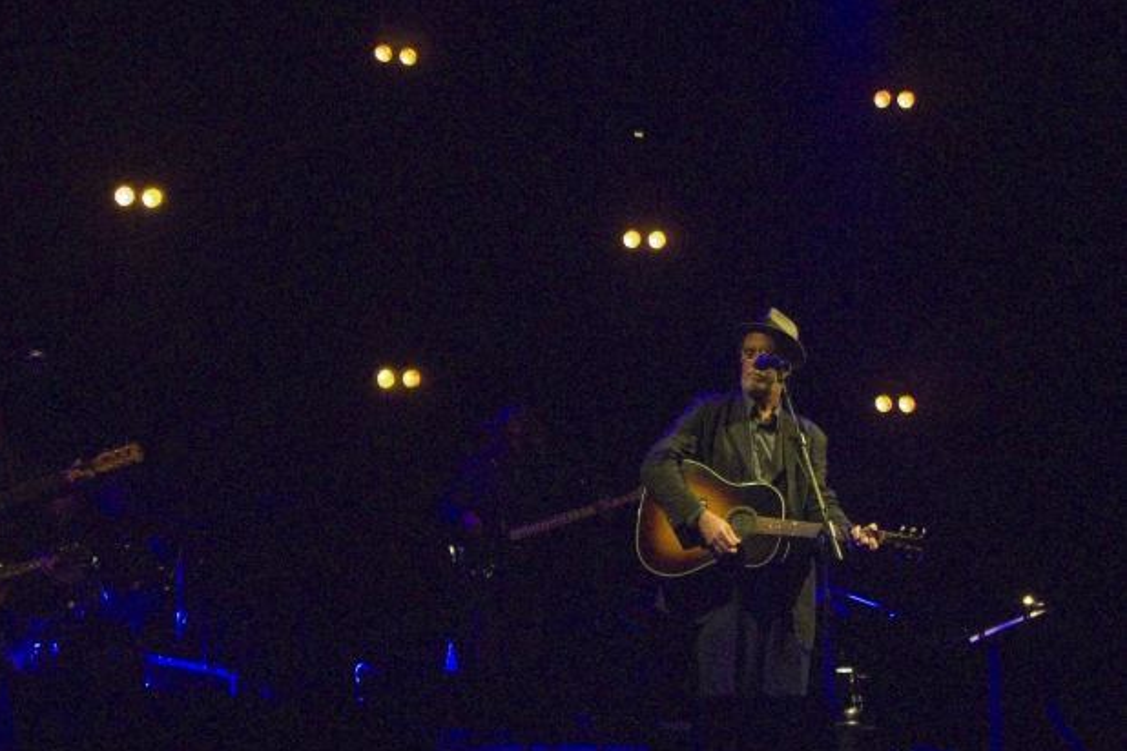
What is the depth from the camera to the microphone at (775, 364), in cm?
1139.1
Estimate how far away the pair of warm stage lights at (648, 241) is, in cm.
1642.2
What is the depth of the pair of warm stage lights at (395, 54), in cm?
1558.6
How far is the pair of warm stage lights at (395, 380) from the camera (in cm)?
1582.0
